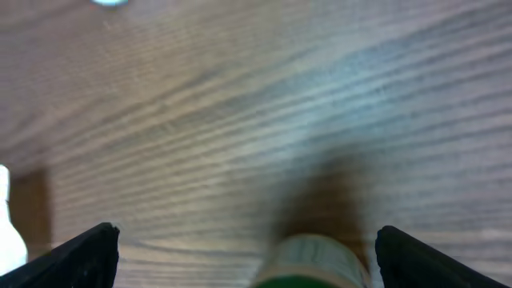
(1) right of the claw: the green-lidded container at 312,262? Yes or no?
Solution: yes
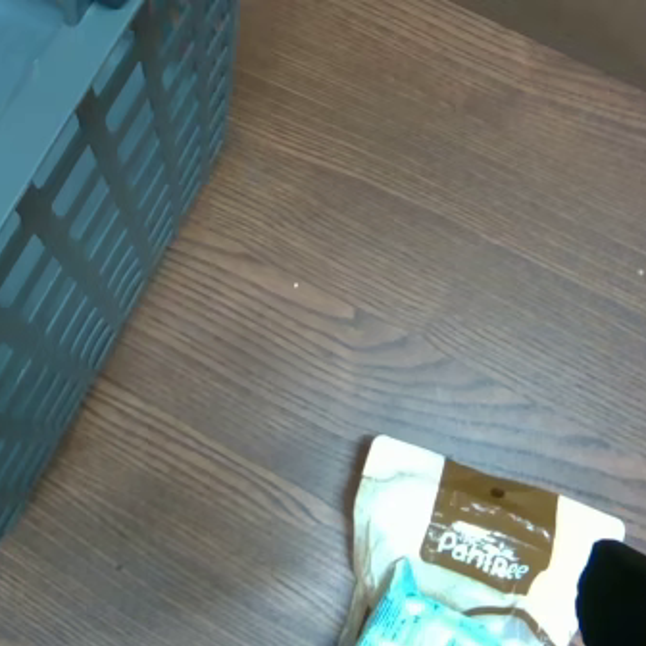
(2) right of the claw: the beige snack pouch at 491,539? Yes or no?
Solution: yes
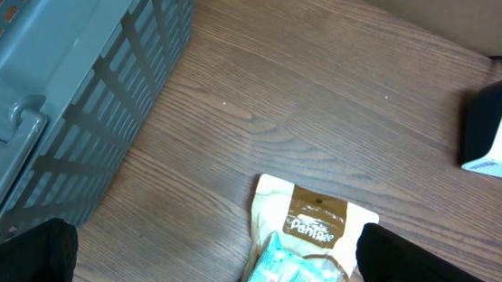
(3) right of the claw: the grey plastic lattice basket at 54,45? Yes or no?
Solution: no
